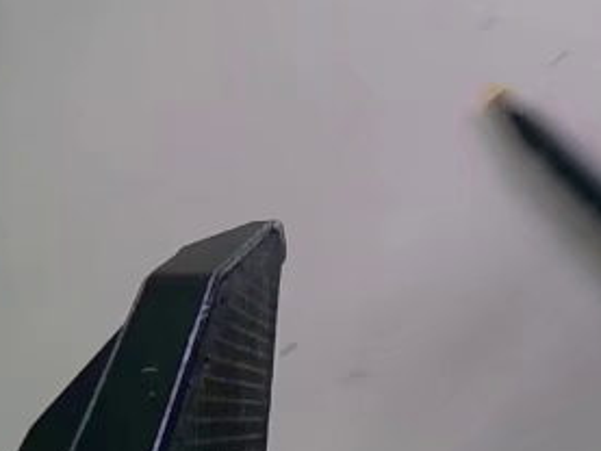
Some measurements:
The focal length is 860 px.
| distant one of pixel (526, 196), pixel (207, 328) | pixel (526, 196) |
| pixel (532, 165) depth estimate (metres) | 0.245 |
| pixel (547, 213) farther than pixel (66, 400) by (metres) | 0.164 |
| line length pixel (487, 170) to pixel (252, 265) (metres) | 0.173 |
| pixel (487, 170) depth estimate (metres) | 0.249 |
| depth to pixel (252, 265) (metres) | 0.088 |
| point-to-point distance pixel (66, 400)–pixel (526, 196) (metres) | 0.191 |
